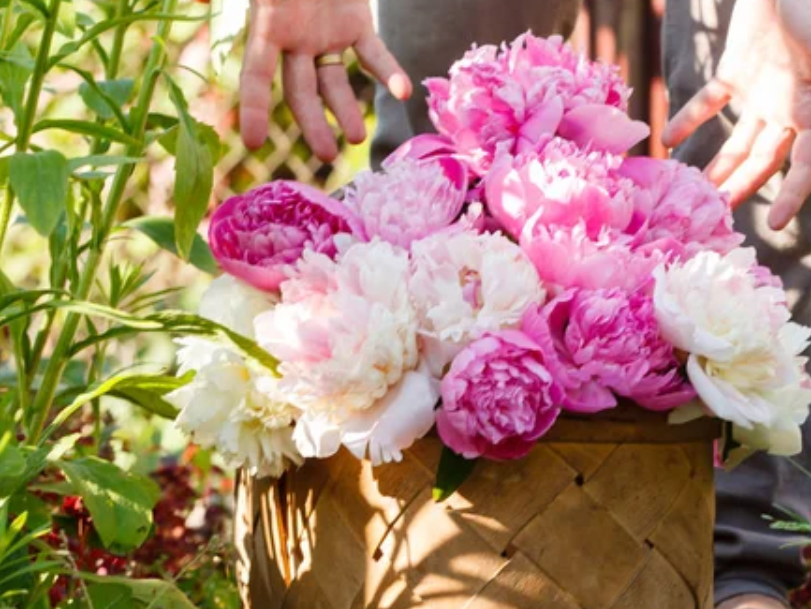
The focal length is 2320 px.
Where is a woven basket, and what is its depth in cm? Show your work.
Position in the image: (491, 594)
Opposite edges: (244, 606), (708, 583)
Apparent size = √((708 − 244)² + (606 − 583)²) = 465 px
Physical size ≈ 30.4 cm
Distance from the camera = focal length × physical size ÷ apparent size = 2320 × 30.4 ÷ 465 = 151.7 cm
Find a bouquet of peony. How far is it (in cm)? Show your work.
Position in the image: (487, 287)
Opposite edges: (184, 343), (752, 253)
Apparent size = √((752 − 184)² + (343 − 253)²) = 575 px
Physical size ≈ 37.5 cm
Distance from the camera = focal length × physical size ÷ apparent size = 2320 × 37.5 ÷ 575 = 151.3 cm
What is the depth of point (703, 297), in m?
1.50
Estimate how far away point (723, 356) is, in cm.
149.9
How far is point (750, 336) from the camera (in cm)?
150.8
